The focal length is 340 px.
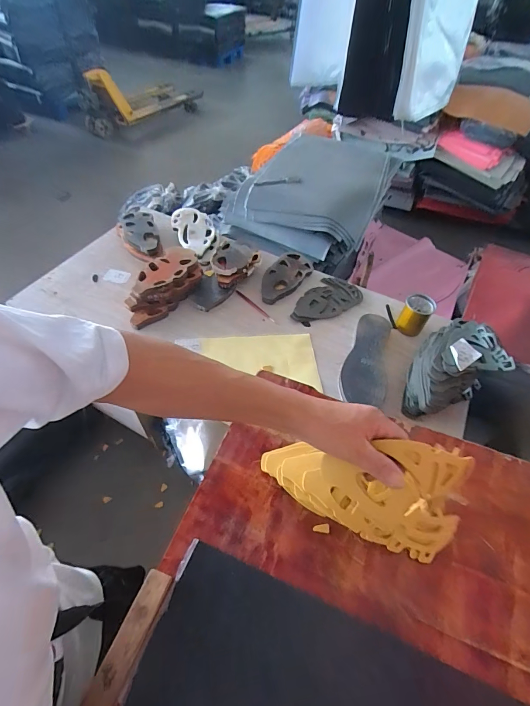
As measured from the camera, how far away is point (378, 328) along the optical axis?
0.917 m

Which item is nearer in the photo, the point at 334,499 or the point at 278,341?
the point at 334,499

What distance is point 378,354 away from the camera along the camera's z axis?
0.866 metres

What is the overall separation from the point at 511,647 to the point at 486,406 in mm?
1117

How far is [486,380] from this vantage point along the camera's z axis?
139.1cm

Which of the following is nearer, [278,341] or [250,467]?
[250,467]

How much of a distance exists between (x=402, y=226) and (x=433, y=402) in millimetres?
2321

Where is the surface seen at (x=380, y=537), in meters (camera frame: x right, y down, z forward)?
(0.163, 0.260, 0.486)

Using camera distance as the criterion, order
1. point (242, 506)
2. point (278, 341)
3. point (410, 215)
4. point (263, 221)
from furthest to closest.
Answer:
point (410, 215) > point (263, 221) > point (278, 341) > point (242, 506)

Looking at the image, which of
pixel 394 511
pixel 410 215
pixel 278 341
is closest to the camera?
pixel 394 511

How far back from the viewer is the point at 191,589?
0.469 m

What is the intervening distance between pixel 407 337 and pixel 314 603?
692mm

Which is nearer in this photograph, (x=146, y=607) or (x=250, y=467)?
(x=146, y=607)

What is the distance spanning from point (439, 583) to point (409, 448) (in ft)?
0.781

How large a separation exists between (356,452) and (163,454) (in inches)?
50.10

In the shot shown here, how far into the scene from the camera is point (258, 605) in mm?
456

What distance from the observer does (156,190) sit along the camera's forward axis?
227.4cm

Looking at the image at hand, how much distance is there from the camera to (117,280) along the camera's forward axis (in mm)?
1041

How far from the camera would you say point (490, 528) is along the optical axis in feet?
1.697

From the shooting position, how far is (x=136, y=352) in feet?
1.199

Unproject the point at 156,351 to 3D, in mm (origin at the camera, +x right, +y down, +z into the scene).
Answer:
(-117, -2, 370)

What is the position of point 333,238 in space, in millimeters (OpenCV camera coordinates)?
(304, -510, 1534)

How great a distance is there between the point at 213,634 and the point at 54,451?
4.089 feet
